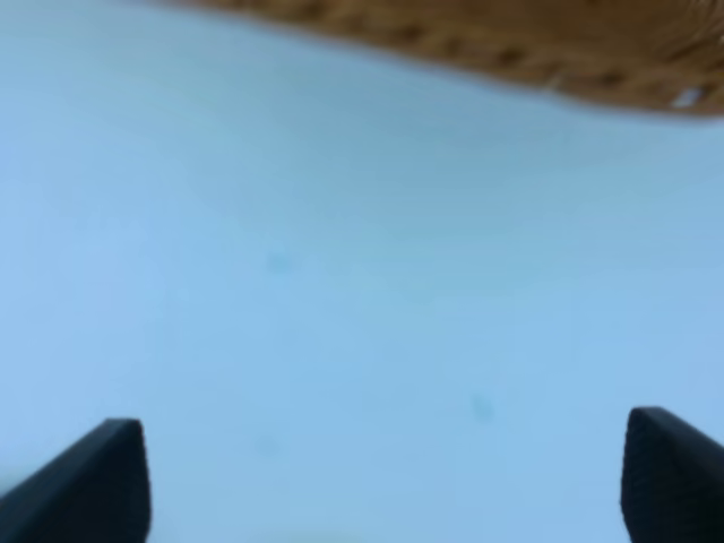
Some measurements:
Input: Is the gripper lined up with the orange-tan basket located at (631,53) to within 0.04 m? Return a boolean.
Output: false
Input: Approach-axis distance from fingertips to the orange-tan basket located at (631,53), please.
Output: approx. 14.5 cm
